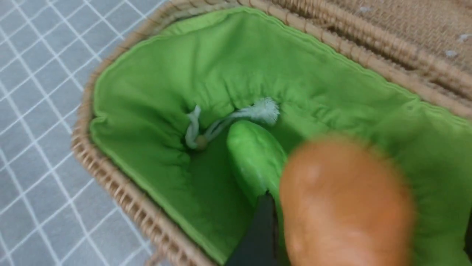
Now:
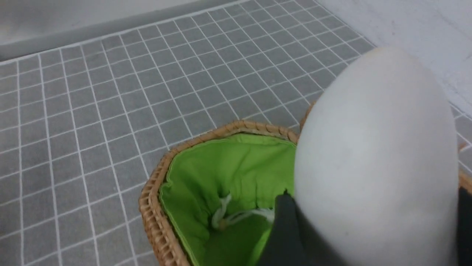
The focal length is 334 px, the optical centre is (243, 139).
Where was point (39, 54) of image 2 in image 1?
out of view
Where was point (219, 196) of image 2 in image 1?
[186, 112]
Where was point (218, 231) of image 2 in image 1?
[200, 150]
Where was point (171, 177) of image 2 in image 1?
[103, 109]
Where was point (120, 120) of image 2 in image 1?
[52, 66]
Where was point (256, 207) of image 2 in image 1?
[236, 109]
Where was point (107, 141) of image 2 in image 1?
[46, 95]
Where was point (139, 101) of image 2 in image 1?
[65, 37]
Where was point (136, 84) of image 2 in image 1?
[56, 16]
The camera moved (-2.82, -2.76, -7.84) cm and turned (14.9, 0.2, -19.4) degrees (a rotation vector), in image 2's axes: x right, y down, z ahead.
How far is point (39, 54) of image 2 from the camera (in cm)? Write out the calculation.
In image 1: out of view, so can't triangulate
Depth by eye ≈ 67.6 cm
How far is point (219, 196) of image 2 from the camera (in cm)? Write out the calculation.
In image 1: (186, 112)
Lens distortion: small
Corrected for the turn = (186, 112) rotated by (-14.9, -0.2, 19.4) degrees = (182, 180)
Parallax in x = 182 - 219 = -37 px
Pixels from centre = 182 - 243 = -61 px
Depth = (focal length * move right - pixels from centre * move ahead) / parallax = (334 * (-2.82) - (-61) * (-7.84)) / (-37) = (-941.88 - 478.24) / (-37) = -1420.12 / (-37) = 38.4 cm
